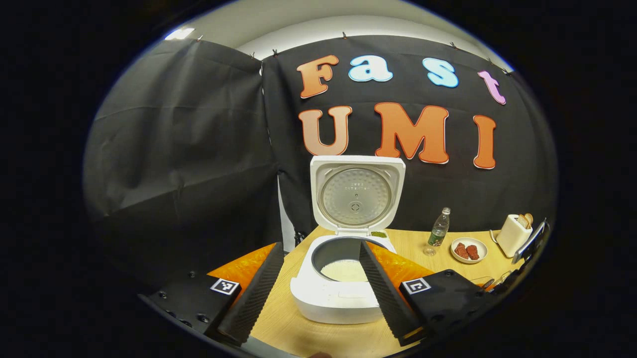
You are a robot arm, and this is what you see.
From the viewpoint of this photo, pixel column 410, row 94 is 0.54m away.
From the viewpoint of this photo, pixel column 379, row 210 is 0.42m away.
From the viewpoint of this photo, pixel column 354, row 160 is 0.36m away.
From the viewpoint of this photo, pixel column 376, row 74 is 0.60m away.
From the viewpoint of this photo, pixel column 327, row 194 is 0.43m away.
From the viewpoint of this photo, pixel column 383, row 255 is 0.11m away.
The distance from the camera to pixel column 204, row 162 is 0.58m.
